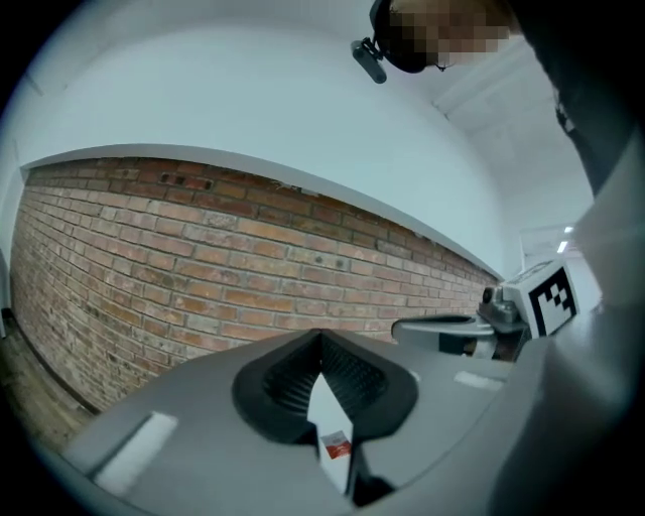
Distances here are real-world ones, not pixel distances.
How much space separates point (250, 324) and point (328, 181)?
50.2 centimetres

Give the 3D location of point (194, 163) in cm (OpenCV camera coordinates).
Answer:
(-45.7, -33.4, 39.3)

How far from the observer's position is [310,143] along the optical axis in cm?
39.4

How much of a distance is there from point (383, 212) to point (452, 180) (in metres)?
0.631

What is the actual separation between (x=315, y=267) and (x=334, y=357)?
0.440 meters

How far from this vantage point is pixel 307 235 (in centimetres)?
52.2

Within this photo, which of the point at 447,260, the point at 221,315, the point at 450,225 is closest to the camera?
the point at 221,315

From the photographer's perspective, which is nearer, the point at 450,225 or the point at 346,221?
the point at 346,221

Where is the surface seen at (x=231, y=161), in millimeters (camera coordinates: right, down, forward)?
(-267, -281, 363)

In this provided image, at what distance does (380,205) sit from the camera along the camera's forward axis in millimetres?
497

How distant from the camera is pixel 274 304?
0.471m

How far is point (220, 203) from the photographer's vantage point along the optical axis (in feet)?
1.404

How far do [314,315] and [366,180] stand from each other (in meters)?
0.488

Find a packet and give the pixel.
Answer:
(336, 445)

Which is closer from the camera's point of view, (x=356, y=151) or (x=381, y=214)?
(x=356, y=151)

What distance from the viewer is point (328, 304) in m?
0.533

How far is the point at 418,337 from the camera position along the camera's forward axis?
0.379 feet

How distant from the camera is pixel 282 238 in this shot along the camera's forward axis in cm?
49.3
